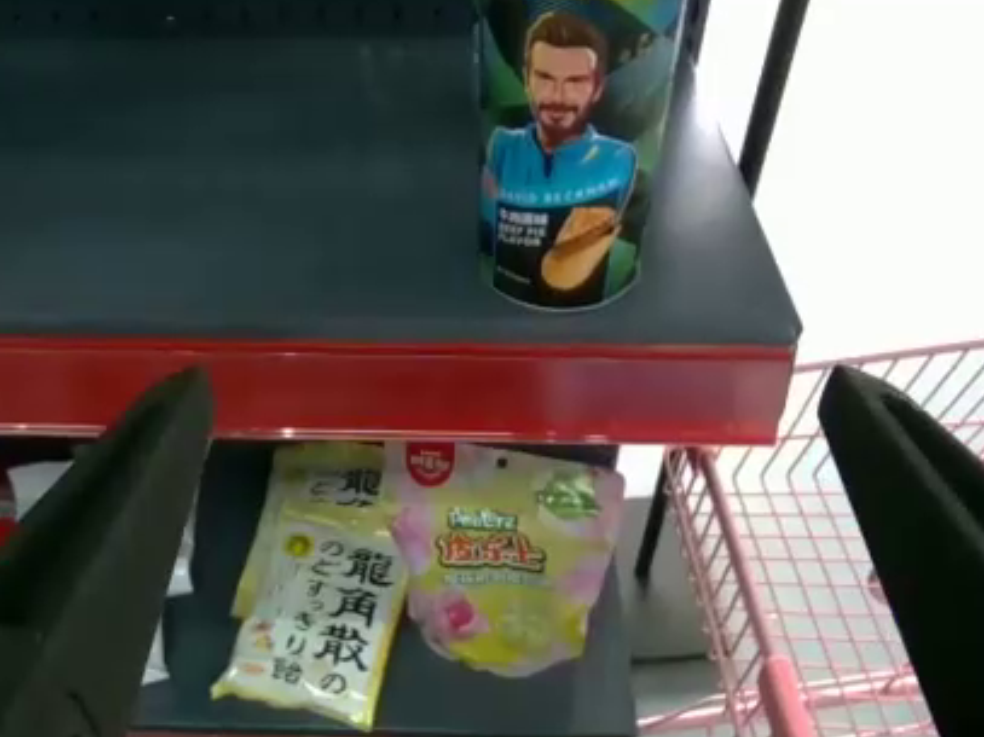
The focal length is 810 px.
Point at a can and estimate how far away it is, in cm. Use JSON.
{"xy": [576, 42], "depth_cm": 23.1}
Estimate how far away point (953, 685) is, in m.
0.091
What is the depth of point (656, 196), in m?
0.357
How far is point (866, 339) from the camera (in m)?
1.741
